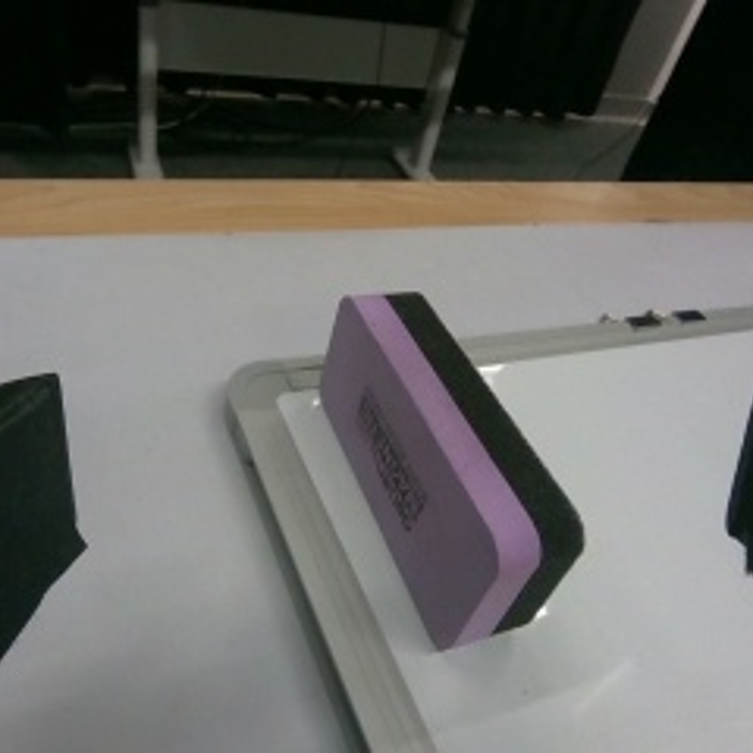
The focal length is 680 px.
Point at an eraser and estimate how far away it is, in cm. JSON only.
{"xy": [475, 516], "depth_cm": 16.8}
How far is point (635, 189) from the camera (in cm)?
54.9
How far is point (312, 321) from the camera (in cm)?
31.1
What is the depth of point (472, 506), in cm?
17.0
